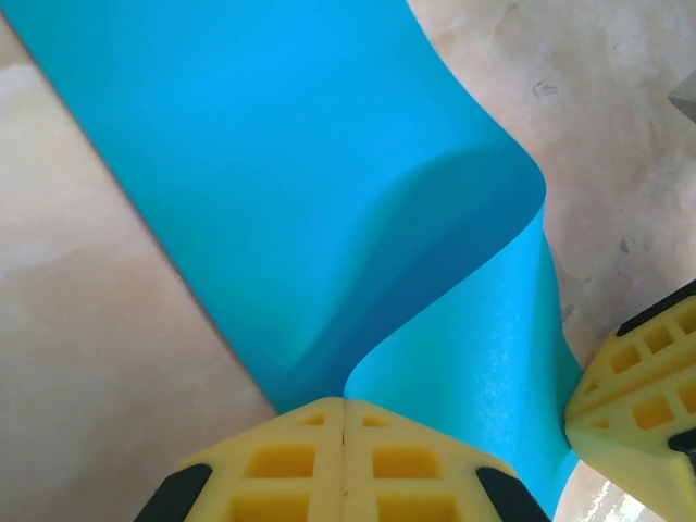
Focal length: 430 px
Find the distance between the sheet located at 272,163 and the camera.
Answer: 98 millimeters
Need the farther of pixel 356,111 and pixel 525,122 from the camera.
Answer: Pixel 525,122
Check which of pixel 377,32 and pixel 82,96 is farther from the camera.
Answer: Pixel 377,32
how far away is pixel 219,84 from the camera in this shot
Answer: 93 millimeters
